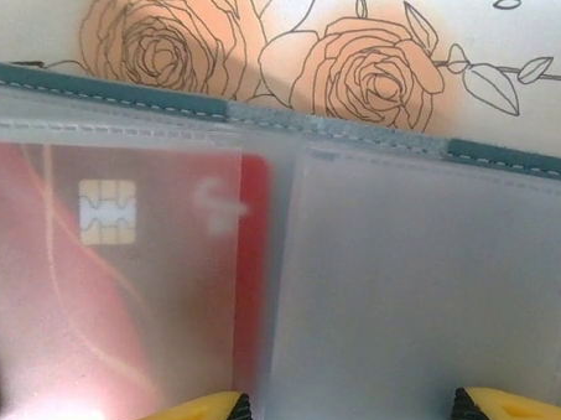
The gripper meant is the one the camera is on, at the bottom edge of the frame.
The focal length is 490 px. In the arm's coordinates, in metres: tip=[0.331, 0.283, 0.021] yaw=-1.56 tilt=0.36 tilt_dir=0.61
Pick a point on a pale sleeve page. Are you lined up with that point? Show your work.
Pale sleeve page: at (445, 290)
Going straight down, the gripper lands at: (355, 411)
Offset right in the image ≈ 0.016 m
Offset up in the image ≈ 0.026 m
Image right, in the arm's axes = (cos(yaw), sin(yaw)) = (cos(-1.56), sin(-1.56)) = (0.011, -1.000)
Image up, in the arm's axes = (-sin(yaw), cos(yaw)) = (1.000, 0.011)
Move = offset right · image right + offset up · image up = 0.016 · (0.011, -1.000) + 0.026 · (1.000, 0.011) = (0.026, -0.016) m
Target = tip + move = (0.331, 0.283) + (0.026, -0.016) = (0.357, 0.267) m
Length of the move = √(0.026² + (-0.016)²) = 0.031 m
Lined up (within 0.02 m)? 0.031 ≥ 0.02, so no
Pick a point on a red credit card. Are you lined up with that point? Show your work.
Red credit card: at (135, 265)
Going straight down, the gripper lands at: (355, 411)
Offset right in the image ≈ -0.039 m
Offset up in the image ≈ 0.029 m
Image right, in the arm's axes = (cos(yaw), sin(yaw)) = (cos(-1.56), sin(-1.56)) = (0.011, -1.000)
Image up, in the arm's axes = (-sin(yaw), cos(yaw)) = (1.000, 0.011)
Move = offset right · image right + offset up · image up = -0.039 · (0.011, -1.000) + 0.029 · (1.000, 0.011) = (0.029, 0.039) m
Target = tip + move = (0.331, 0.283) + (0.029, 0.039) = (0.360, 0.322) m
Length of the move = √(0.029² + 0.039²) = 0.049 m
Lined up (within 0.02 m)? 0.049 ≥ 0.02, so no
